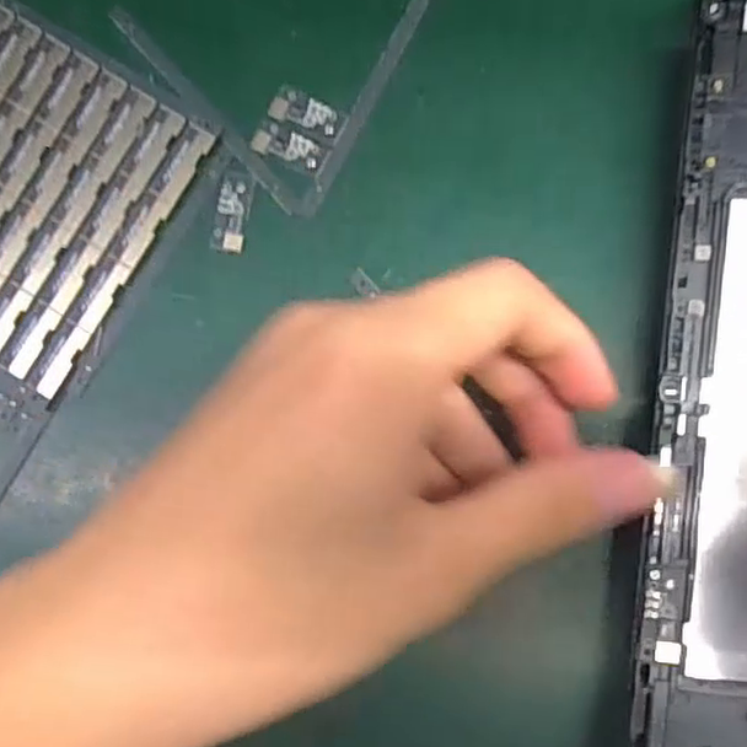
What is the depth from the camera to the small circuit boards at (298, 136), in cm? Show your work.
Opposite edges: (321, 100), (287, 170)
Physical size across the line of sight ≈ 2.5 cm
Size in the image = √((321 - 287)² + (170 - 100)²) = 78 px
Focal length ≈ 790 px
Depth = focal length × physical size / size in the image = 790 × 2.5 / 78 = 25.3 cm
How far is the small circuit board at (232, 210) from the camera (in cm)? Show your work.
Opposite edges: (239, 167), (222, 253)
Physical size across the line of sight ≈ 2.9 cm
Size in the image = √((239 - 222)² + (253 - 167)²) = 88 px
Depth = focal length × physical size / size in the image = 790 × 2.9 / 88 = 26.0 cm
